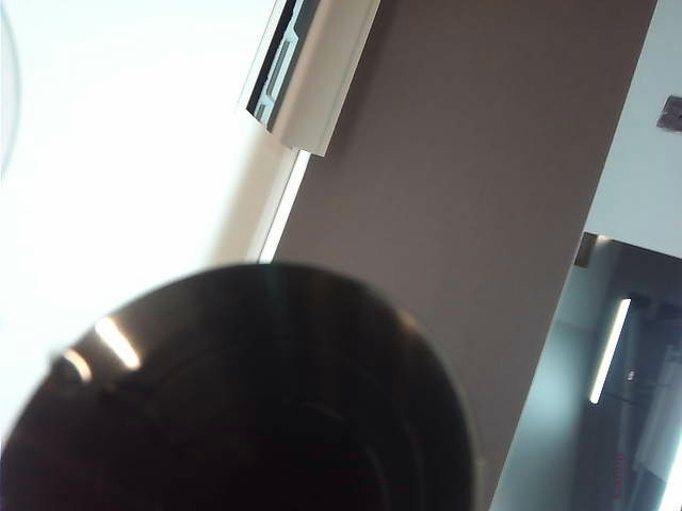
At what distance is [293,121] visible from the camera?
55.9 centimetres

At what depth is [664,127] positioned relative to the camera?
1.836 metres

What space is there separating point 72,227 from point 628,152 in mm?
2097

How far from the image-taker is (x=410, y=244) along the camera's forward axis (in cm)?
53.5

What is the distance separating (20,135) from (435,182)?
1.259ft

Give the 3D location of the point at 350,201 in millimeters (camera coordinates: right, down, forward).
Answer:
(3, -61, 562)

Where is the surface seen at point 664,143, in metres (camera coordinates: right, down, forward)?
(1.215, -0.425, 1.862)

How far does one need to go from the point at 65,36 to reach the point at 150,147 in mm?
102

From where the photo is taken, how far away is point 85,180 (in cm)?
33.2

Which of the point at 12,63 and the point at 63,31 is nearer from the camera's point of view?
the point at 12,63

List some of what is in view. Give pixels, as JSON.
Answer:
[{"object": "jigger cup", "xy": [244, 405]}]

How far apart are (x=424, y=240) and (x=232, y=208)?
0.209 metres

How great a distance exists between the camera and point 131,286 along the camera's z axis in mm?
408

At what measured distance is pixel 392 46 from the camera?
22.52 inches

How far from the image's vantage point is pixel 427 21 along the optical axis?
1.848 feet

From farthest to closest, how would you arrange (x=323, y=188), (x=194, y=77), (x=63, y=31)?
(x=323, y=188) → (x=194, y=77) → (x=63, y=31)

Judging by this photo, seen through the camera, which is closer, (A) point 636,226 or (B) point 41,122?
(B) point 41,122

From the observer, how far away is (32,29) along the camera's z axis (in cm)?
26.8
